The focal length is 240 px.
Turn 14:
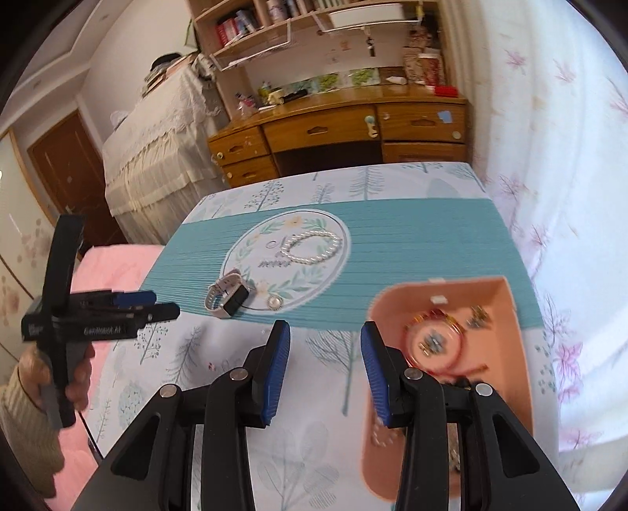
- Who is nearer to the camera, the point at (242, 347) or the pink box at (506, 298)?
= pink box at (506, 298)
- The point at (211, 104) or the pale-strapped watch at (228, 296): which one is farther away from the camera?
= point at (211, 104)
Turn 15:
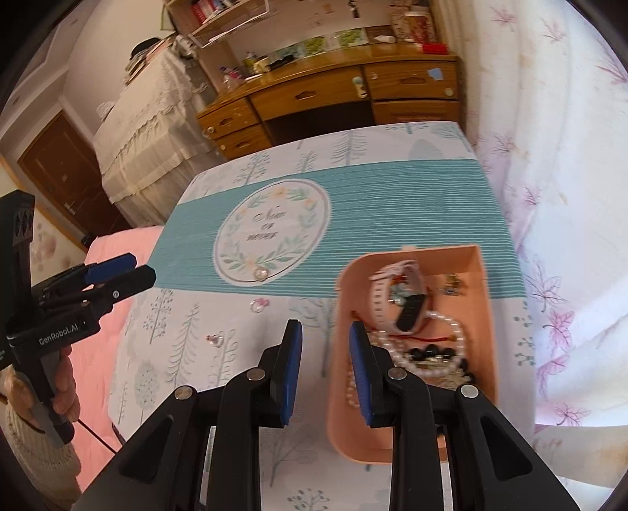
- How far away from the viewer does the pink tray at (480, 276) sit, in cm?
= 17.9
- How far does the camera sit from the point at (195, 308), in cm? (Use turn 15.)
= 32.4
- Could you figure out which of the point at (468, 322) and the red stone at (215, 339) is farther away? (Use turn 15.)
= red stone at (215, 339)
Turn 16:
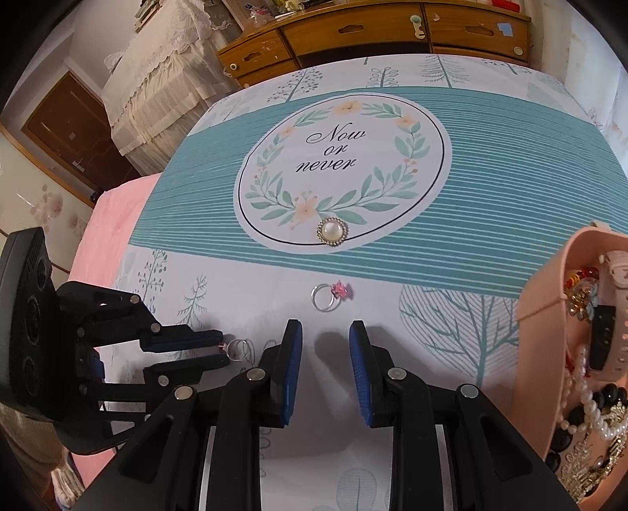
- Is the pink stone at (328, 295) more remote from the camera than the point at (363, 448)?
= yep
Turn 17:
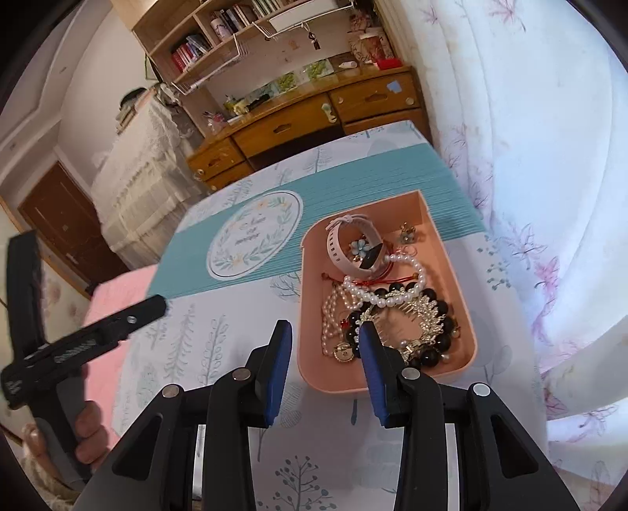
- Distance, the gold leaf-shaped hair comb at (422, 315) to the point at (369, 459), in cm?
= 12.6
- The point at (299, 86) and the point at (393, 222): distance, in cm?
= 138.9
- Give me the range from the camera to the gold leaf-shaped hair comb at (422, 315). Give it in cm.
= 17.8
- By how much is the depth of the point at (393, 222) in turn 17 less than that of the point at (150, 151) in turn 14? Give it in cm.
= 82.2
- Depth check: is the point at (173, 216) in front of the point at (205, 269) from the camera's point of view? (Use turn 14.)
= nope
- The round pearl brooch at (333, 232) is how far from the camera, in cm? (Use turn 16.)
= 16.0
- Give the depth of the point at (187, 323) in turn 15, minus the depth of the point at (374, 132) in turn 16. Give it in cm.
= 12.9
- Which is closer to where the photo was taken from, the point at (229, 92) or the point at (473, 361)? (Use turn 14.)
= point at (473, 361)
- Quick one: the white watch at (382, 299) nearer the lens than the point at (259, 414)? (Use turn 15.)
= nope
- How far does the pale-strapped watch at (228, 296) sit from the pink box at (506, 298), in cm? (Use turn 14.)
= 30.7
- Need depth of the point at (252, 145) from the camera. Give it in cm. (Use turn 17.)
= 100.1
